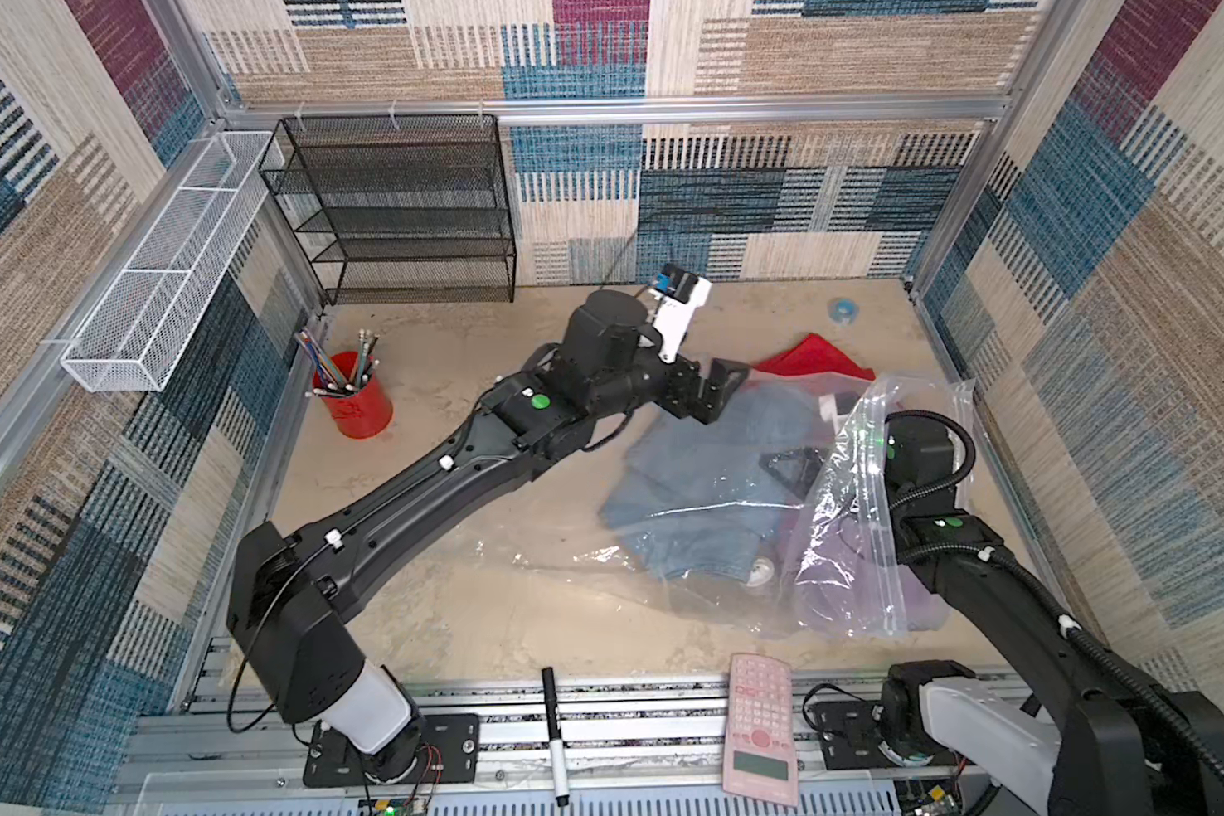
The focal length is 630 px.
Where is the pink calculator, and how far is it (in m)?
(759, 701), 0.766 m
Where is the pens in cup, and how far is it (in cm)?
(334, 386), 89.3 cm
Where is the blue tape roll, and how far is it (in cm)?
(843, 310), 118.8 cm
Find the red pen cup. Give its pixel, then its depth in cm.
(364, 411), 98.3 cm
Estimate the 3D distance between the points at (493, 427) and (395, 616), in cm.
48.1
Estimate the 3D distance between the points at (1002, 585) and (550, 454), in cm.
40.6
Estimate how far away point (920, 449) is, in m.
0.642
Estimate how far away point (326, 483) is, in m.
0.977
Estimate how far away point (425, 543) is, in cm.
47.0
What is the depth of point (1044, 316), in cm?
92.7
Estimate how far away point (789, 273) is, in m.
1.258
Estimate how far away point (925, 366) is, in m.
1.123
